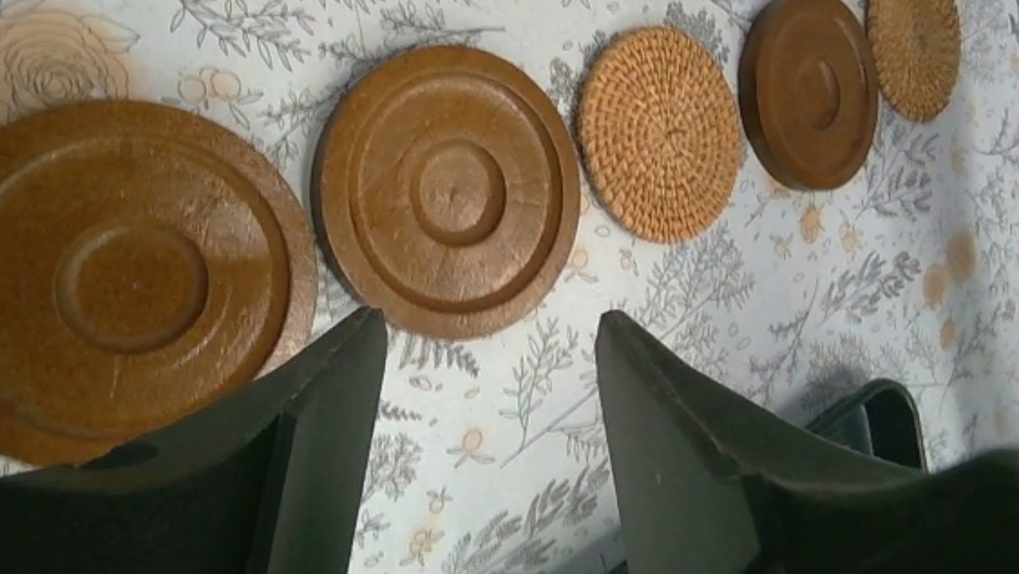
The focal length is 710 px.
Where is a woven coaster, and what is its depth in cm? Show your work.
Pixel: (659, 116)
Edge pixels: (635, 33), (686, 237)
Size in pixels = √((686 − 635)² + (237 − 33)²) = 210 px
Actual size ≈ 9.6 cm
Depth = focal length × actual size / size in pixels = 710 × 9.6 / 210 = 32.5 cm
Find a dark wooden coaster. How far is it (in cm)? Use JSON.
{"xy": [809, 89], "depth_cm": 38.1}
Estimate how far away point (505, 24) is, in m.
0.283
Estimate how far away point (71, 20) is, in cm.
20.3
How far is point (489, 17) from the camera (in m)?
0.279
